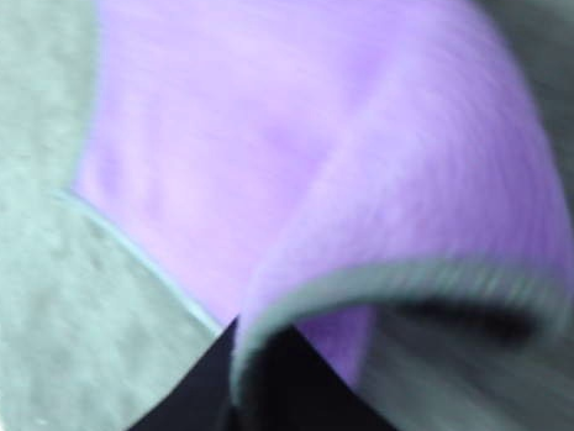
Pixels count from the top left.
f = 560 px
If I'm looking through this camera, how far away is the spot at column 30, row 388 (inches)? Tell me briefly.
The distance from the camera to the spot at column 30, row 388 is 12.0 inches.
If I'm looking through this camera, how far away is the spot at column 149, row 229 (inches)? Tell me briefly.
The distance from the camera to the spot at column 149, row 229 is 8.4 inches.
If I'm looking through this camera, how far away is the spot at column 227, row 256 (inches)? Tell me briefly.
The distance from the camera to the spot at column 227, row 256 is 7.2 inches.
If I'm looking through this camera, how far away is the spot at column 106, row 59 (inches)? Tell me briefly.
The distance from the camera to the spot at column 106, row 59 is 9.1 inches.
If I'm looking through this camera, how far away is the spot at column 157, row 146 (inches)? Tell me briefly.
The distance from the camera to the spot at column 157, row 146 is 8.3 inches.
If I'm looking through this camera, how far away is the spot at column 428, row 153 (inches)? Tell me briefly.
The distance from the camera to the spot at column 428, row 153 is 4.4 inches.
